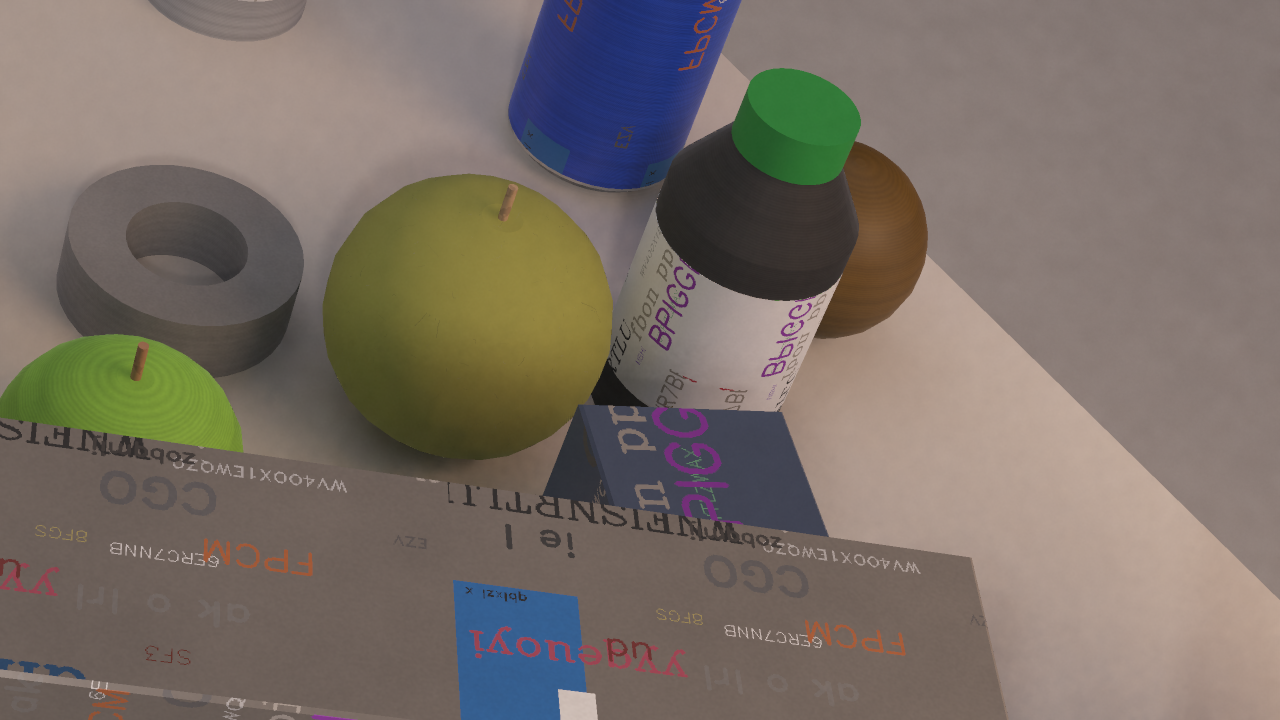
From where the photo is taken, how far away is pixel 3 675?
1.402ft

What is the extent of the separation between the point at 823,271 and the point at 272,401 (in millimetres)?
145

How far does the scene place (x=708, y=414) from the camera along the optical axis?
0.69 meters

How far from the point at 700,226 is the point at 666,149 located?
0.12 meters

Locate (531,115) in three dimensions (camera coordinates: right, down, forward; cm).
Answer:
(-3.1, -7.1, 84.6)

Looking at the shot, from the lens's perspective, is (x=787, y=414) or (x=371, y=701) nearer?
(x=371, y=701)

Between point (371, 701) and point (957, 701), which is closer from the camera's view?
point (371, 701)

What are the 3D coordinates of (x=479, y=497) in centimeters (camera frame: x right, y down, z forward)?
(-2.6, 2.3, 48.2)

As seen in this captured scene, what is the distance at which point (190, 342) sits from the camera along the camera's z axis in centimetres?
74.0

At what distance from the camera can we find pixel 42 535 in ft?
1.47

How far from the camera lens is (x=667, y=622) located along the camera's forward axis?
0.47m

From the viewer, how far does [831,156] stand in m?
0.73

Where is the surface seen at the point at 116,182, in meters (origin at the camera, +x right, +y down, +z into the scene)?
(-0.137, -0.047, 0.767)

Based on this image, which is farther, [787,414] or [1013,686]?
[787,414]

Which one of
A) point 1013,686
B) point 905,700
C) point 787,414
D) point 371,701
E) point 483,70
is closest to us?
point 371,701

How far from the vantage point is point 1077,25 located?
2.20 m

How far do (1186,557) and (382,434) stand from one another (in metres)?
0.23

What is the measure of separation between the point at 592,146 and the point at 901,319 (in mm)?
104

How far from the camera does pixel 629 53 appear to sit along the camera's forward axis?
2.679 feet

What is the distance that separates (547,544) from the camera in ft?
1.57

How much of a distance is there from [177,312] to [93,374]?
0.08 m

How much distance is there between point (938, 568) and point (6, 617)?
0.16m

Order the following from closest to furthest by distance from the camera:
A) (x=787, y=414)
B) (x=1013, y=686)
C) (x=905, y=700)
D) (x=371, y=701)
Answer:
(x=371, y=701), (x=905, y=700), (x=1013, y=686), (x=787, y=414)
